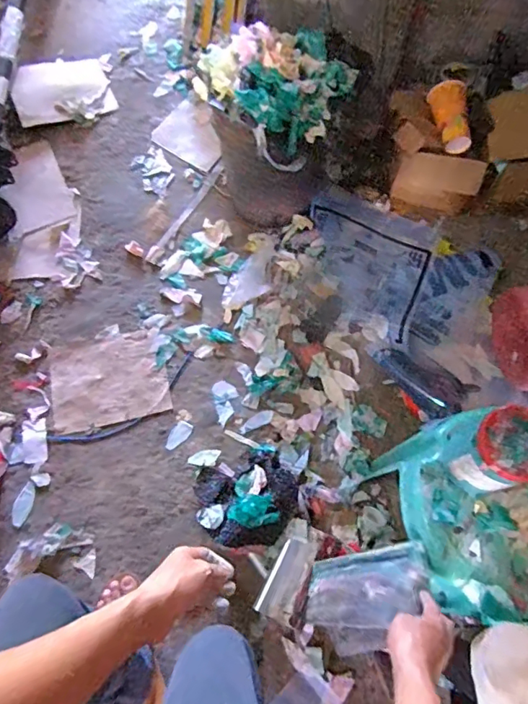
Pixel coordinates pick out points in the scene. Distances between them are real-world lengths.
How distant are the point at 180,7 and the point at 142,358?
4.819ft

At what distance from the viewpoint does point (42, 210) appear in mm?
1507

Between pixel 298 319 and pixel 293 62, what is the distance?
610 mm

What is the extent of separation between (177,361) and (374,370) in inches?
20.20

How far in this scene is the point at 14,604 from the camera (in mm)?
677

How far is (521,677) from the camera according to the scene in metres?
0.55

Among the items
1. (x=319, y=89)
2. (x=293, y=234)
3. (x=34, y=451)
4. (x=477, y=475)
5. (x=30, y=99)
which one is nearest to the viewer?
(x=477, y=475)

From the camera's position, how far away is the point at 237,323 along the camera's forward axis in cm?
135.8

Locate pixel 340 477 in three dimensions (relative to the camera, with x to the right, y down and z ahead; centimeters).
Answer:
(18.2, 29.9, 119.3)

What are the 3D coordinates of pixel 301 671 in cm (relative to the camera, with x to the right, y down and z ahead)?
(8.0, 67.6, 106.2)

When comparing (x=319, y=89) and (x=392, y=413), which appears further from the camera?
(x=392, y=413)

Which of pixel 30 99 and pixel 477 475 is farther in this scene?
pixel 30 99

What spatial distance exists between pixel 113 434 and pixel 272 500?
447 millimetres

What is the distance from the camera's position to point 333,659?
1.06 m

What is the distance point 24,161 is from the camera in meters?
1.56

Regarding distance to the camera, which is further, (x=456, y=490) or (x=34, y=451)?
(x=34, y=451)

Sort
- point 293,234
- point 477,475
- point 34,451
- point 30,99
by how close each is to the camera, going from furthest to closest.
point 30,99 > point 293,234 > point 34,451 > point 477,475

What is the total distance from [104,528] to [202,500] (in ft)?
0.79

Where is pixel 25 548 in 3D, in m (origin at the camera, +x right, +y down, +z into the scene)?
(-0.546, 0.450, 1.150)

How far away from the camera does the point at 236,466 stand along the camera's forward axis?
3.887ft

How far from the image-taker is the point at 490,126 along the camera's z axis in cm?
131.5

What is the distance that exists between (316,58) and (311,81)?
0.407 ft

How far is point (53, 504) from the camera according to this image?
1188 mm
